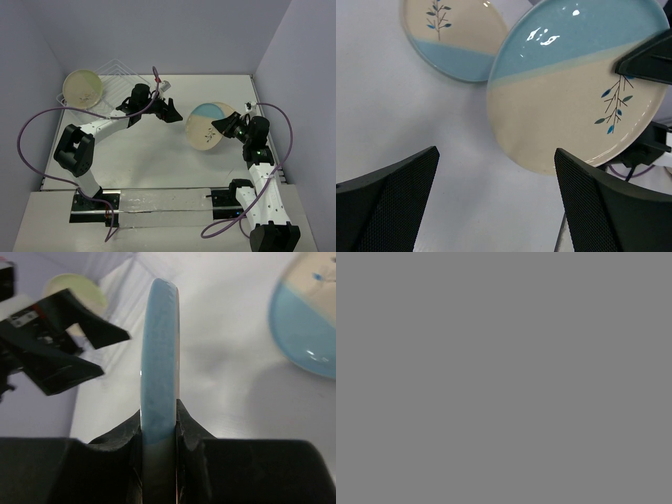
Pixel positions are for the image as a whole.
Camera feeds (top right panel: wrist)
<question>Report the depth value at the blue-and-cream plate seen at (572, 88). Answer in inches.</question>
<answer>8.2</answer>
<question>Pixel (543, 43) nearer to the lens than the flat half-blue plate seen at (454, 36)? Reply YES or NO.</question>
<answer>YES</answer>
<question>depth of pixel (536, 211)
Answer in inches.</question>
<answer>14.5</answer>
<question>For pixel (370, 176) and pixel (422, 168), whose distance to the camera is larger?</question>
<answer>pixel (422, 168)</answer>
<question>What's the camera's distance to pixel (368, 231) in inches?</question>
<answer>3.0</answer>
